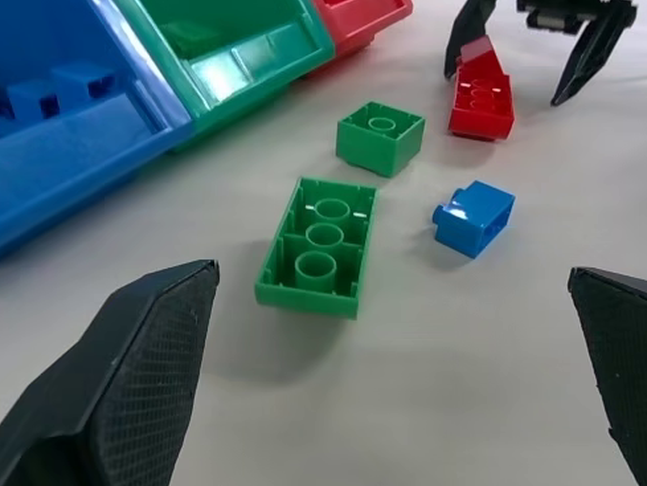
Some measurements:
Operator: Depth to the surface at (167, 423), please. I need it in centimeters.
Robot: 7.7
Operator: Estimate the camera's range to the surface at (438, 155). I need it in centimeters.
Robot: 26.8
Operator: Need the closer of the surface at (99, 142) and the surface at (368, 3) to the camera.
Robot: surface at (99, 142)
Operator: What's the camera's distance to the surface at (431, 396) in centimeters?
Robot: 15.3
